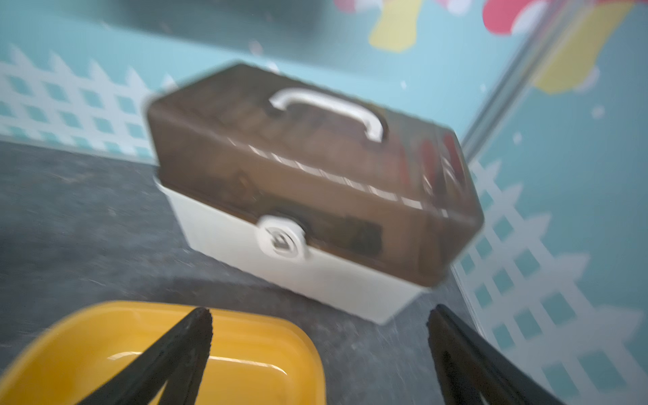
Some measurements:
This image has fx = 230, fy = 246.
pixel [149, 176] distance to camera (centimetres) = 44.0
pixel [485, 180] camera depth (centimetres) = 42.6
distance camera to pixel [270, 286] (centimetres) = 33.2
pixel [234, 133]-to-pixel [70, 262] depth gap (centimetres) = 10.3
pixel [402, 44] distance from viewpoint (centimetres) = 37.5
